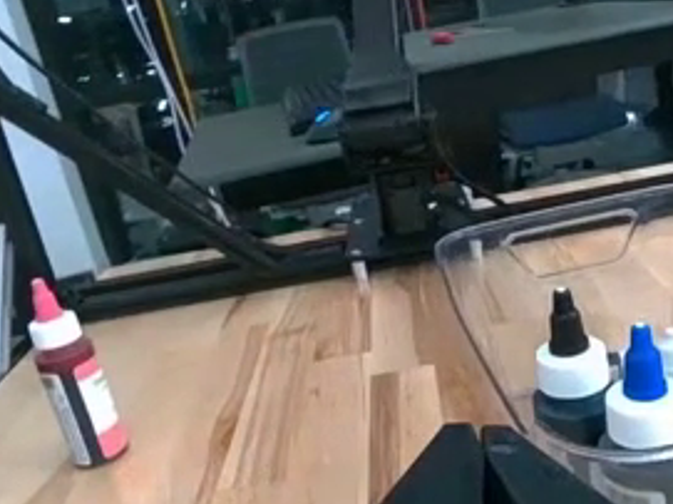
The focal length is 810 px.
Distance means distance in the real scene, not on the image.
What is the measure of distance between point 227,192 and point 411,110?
0.459 metres

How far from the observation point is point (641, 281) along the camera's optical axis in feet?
1.957

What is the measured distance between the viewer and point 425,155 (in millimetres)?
742

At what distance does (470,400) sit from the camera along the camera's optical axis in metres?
0.484

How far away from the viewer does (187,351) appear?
66.5 cm

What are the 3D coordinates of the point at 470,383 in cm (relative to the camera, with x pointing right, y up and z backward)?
(8.6, -8.4, -50.5)

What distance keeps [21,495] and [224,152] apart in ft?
2.767

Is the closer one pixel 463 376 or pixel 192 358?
pixel 463 376

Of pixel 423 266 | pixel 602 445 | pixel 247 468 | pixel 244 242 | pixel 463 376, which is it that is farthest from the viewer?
pixel 244 242

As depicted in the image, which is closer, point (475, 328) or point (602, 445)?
point (602, 445)

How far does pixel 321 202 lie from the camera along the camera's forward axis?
114.2cm

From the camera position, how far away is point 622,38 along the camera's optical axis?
116.1cm

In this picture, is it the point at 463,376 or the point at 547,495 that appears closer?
the point at 547,495

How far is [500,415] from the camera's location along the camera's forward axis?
18.02 inches

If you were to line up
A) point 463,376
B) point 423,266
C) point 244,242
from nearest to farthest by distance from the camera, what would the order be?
1. point 463,376
2. point 423,266
3. point 244,242

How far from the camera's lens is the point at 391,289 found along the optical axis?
701 mm

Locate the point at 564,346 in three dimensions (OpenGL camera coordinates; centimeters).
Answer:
(8.8, -3.6, -30.1)

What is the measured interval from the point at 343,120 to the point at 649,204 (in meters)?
0.294

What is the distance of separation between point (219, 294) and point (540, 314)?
0.332 m

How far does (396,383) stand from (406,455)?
3.55 inches

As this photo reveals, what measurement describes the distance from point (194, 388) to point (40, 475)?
121 millimetres

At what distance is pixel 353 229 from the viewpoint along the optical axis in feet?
2.648

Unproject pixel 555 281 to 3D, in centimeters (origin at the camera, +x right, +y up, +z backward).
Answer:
(17.6, -2.4, -63.2)
